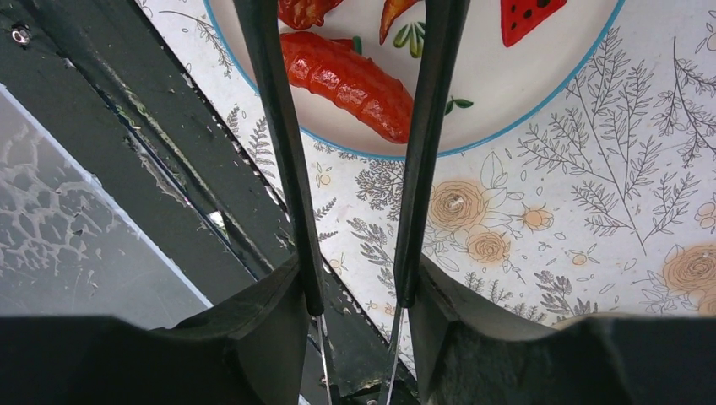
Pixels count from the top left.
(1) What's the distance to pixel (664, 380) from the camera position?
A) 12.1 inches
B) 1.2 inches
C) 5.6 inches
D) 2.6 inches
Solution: B
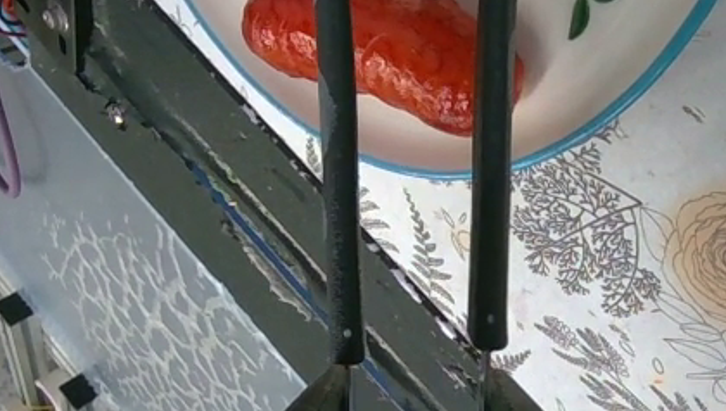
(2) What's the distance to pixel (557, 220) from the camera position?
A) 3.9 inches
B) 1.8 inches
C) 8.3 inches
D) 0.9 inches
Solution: C
